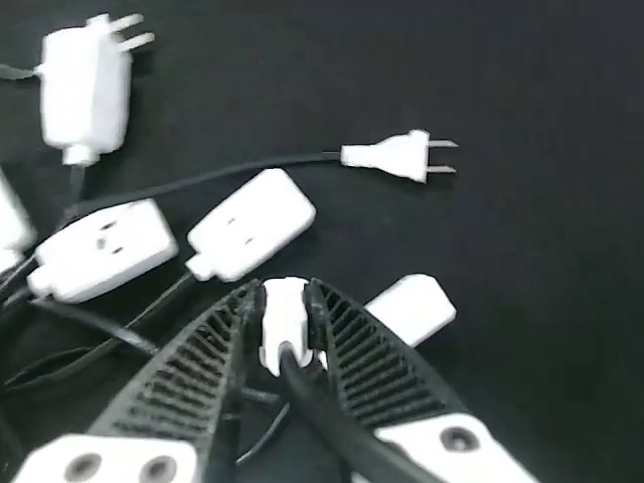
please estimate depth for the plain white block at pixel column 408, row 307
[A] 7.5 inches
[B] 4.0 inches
A
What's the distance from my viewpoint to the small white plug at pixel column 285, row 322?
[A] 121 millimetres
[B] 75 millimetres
A
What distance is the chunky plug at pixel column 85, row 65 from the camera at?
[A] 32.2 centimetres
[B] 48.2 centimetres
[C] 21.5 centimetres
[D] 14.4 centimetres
C
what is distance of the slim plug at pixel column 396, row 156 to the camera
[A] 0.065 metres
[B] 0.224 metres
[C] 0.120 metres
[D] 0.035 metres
B
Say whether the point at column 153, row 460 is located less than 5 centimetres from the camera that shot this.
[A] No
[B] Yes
A
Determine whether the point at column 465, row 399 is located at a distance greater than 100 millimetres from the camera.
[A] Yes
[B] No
A
